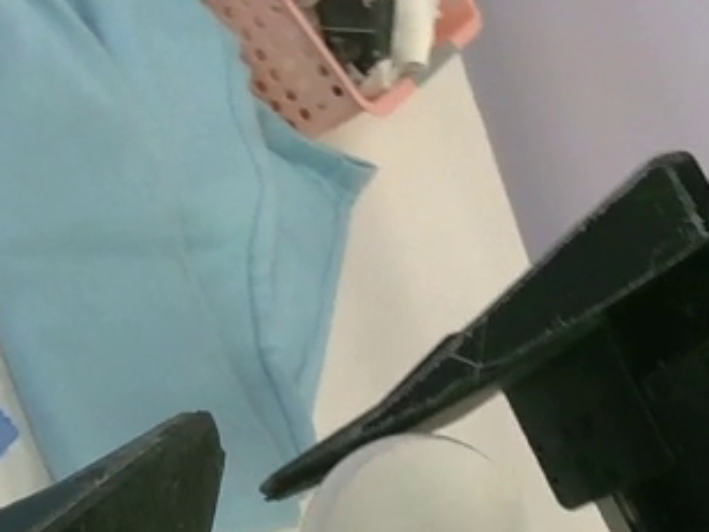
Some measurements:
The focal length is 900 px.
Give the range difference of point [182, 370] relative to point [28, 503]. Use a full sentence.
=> The camera's distance to point [182, 370] is greater than its distance to point [28, 503] by 34.5 cm.
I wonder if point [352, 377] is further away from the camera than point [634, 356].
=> Yes.
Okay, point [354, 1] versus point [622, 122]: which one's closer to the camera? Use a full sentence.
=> Comparing how far point [354, 1] and point [622, 122] are from the camera, the nearer is point [354, 1].
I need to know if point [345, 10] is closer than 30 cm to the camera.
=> No.
